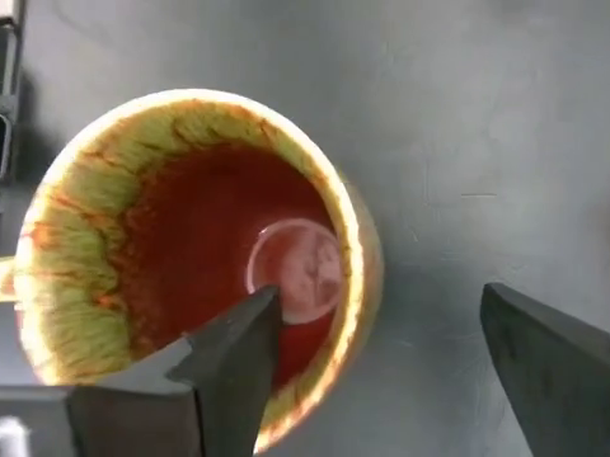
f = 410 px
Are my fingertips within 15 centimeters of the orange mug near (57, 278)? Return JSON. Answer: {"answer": true}
